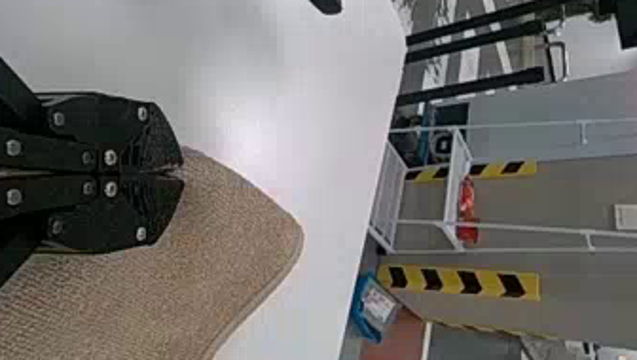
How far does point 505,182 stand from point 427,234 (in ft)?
1.614

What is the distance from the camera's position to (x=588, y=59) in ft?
26.667

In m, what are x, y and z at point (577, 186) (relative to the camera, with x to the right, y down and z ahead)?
(1.248, 0.031, 1.967)

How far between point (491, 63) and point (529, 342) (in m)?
4.045

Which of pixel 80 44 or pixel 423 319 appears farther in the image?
pixel 423 319

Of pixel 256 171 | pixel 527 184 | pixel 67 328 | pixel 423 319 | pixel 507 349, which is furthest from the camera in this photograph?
pixel 507 349

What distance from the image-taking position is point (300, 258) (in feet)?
1.359

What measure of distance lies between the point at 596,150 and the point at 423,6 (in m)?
1.809

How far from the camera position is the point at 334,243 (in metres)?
0.465

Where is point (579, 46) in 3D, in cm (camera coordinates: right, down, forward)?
(543.1, -279.1, 841.9)

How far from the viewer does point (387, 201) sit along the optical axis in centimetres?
226.6

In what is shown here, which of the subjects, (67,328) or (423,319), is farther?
(423,319)

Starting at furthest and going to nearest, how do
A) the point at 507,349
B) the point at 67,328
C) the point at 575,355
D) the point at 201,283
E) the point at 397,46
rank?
the point at 575,355 > the point at 507,349 > the point at 397,46 > the point at 201,283 > the point at 67,328

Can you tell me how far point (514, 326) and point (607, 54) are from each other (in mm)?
7997

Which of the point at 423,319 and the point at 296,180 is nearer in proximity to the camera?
the point at 296,180

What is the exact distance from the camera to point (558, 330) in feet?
7.185

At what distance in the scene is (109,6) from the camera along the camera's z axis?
26.8cm

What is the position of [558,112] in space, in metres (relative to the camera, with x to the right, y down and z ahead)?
(1.312, -0.369, 2.225)

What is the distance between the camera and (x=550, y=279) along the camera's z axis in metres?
1.808

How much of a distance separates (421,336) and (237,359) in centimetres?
273.4

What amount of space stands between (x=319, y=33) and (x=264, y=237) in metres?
0.267

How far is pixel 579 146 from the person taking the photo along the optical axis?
204.6cm

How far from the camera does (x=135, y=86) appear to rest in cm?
28.1
